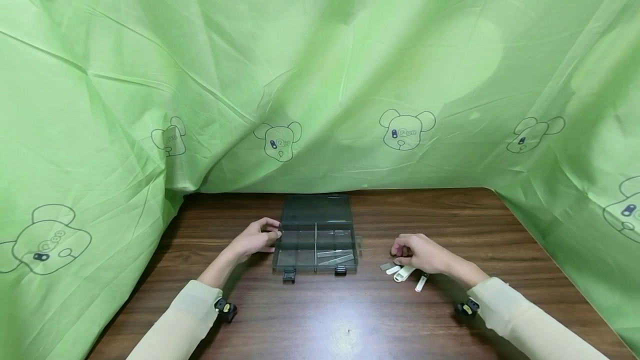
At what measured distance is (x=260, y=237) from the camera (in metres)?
0.51

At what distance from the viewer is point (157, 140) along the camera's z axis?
0.50 m

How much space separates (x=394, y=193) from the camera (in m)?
0.75

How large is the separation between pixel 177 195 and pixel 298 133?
438 millimetres

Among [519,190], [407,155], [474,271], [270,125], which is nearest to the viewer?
[474,271]

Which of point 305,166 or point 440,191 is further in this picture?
point 440,191

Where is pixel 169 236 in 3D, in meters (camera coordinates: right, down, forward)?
(-0.414, 0.172, 0.635)

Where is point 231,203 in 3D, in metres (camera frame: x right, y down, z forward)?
(-0.291, 0.086, 0.750)

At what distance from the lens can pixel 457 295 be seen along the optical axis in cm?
49.5

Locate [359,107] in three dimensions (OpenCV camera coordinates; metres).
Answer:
(0.079, -0.167, 0.488)

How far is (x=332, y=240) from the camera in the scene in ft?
2.00

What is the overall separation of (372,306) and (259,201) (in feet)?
1.55

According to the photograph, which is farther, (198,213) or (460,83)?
(198,213)

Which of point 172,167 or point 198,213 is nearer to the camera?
point 172,167

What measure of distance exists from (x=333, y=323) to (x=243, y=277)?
0.23m

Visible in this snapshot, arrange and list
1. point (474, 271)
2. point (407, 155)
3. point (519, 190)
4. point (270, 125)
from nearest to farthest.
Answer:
point (474, 271), point (270, 125), point (407, 155), point (519, 190)

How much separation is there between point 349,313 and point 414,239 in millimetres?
219

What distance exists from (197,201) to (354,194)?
1.661 feet

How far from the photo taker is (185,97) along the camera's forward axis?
19.17 inches

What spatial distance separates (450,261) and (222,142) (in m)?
0.55

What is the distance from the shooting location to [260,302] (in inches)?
19.76

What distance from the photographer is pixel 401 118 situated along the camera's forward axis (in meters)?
0.53

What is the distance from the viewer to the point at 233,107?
18.52 inches
